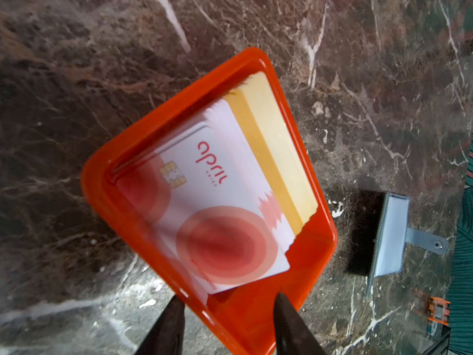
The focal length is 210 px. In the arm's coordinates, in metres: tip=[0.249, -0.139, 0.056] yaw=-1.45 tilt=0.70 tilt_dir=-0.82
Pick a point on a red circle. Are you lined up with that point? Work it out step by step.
Red circle: at (225, 242)
Going straight down, the gripper lands at: (203, 285)
Offset right in the picture ≈ 0.010 m
Offset up in the picture ≈ 0.021 m
Picture right, in the arm's axes = (cos(yaw), sin(yaw)) = (cos(-1.45), sin(-1.45)) = (0.121, -0.993)
Picture up, in the arm's axes = (-sin(yaw), cos(yaw)) = (0.993, 0.121)
Move = offset right × picture right + offset up × picture up = 0.010 × (0.121, -0.993) + 0.021 × (0.993, 0.121) = (0.022, -0.007) m
New position = tip + move = (0.249, -0.139) + (0.022, -0.007) = (0.271, -0.146) m
Distance to move = √(0.022² + (-0.007)²) = 0.023 m
Lined up (within 0.02 m)? 0.023 ≥ 0.02, so no
